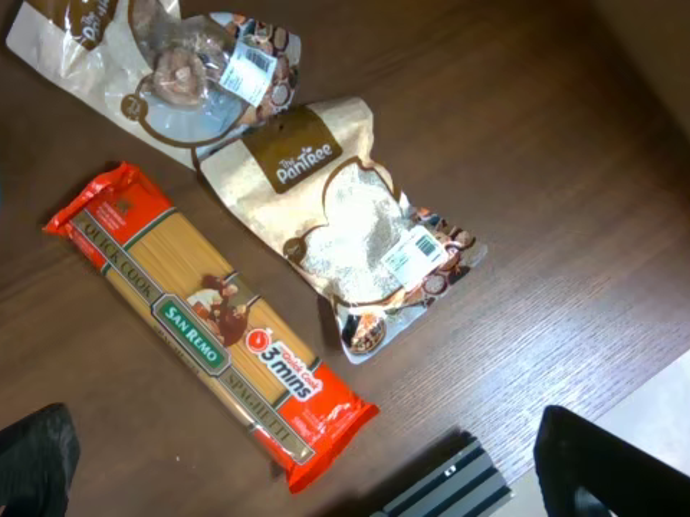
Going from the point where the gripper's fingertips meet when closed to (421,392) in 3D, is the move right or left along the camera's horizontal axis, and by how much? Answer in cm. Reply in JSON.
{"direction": "right", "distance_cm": 7.7}

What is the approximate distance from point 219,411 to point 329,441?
10.1 centimetres

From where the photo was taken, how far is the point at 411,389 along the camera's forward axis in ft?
1.416

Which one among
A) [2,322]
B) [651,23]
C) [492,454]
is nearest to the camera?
[2,322]

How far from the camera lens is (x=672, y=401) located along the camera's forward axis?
1.339 metres

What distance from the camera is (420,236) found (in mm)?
419

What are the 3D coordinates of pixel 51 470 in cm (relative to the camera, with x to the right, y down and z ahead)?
(-5.4, 3.9, 8.2)

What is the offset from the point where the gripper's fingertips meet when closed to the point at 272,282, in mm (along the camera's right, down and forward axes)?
(-59, -13, 328)

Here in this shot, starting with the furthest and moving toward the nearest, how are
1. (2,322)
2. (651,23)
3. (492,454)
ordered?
1. (651,23)
2. (492,454)
3. (2,322)

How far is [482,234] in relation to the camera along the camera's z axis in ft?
1.502

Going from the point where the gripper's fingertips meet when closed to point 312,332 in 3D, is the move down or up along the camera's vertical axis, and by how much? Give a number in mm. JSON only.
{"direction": "down", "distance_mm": 32}

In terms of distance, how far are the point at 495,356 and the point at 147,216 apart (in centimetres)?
33.8

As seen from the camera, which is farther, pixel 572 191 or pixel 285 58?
pixel 572 191

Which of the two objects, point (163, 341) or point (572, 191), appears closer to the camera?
point (163, 341)

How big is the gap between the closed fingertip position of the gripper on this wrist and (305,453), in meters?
0.316

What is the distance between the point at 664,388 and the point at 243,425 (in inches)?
53.69

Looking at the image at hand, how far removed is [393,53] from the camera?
0.466 metres

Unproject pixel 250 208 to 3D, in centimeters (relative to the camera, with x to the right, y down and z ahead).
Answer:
(-8.5, -4.4, 41.3)

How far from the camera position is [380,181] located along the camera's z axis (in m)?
0.430

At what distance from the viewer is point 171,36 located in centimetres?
38.9

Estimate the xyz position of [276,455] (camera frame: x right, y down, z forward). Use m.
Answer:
(-0.057, 0.164, 0.384)

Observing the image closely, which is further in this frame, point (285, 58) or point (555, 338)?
point (555, 338)

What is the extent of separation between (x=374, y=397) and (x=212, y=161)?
25.7 cm

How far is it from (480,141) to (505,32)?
0.398 feet

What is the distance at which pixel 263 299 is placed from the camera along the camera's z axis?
0.419 meters

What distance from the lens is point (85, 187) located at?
381 millimetres

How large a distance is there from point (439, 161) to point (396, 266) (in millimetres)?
119
